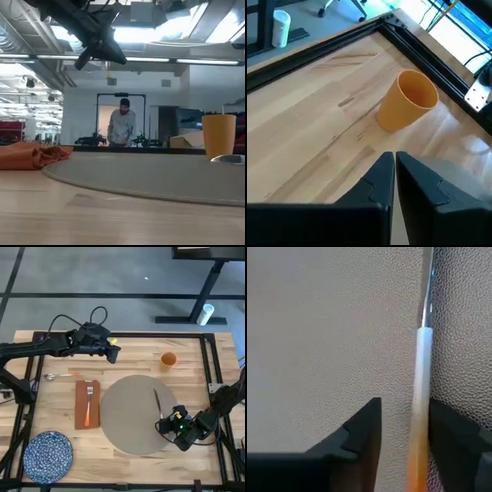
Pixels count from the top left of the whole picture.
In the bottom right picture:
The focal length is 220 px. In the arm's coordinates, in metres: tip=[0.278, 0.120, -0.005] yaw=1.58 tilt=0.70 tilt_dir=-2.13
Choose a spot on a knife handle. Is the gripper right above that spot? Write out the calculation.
Knife handle: at (418, 418)
Going straight down, the gripper lands at: (415, 404)
Error right in the picture ~ 0.010 m
Error up in the picture ~ -0.003 m
Picture right, in the arm's axes = (cos(yaw), sin(yaw)) = (cos(1.58), sin(1.58)) = (-0.009, 1.000)
Picture up, in the arm's axes = (-sin(yaw), cos(yaw)) = (-1.000, -0.009)
Move = error right * picture right + error up * picture up = 0.010 * (-0.009, 1.000) + (-0.003) * (-1.000, -0.009) = (0.003, 0.010) m
New position = tip + move = (0.278, 0.120) + (0.003, 0.010) = (0.281, 0.130) m
Distance to move = sqrt(0.003**2 + 0.010**2) = 0.010 m
Lined up (within 0.02 m)? 0.010 < 0.02, so yes
